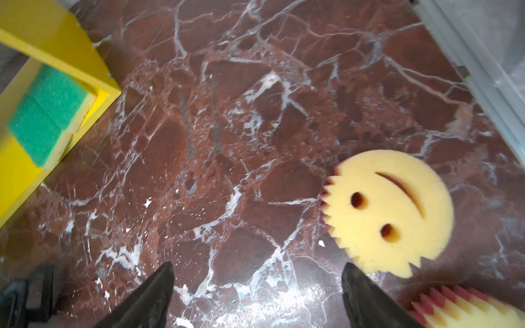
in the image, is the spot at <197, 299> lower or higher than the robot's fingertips Lower.
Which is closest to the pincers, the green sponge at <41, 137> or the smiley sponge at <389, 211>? The smiley sponge.
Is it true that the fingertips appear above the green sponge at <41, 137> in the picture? No.
